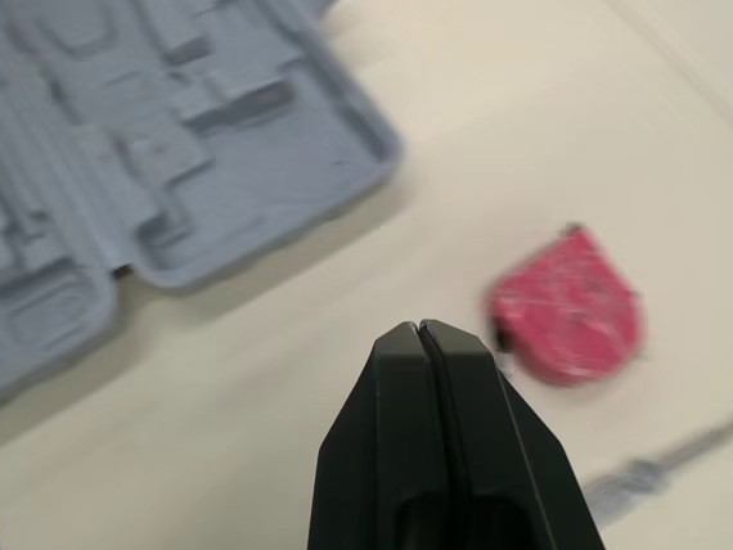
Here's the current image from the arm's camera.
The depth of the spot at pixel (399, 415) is 6 centimeters.
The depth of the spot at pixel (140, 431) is 17 centimeters.
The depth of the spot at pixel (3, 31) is 22 centimeters.
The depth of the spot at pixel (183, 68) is 22 centimeters.
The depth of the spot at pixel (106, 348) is 18 centimeters.
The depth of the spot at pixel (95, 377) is 18 centimeters.
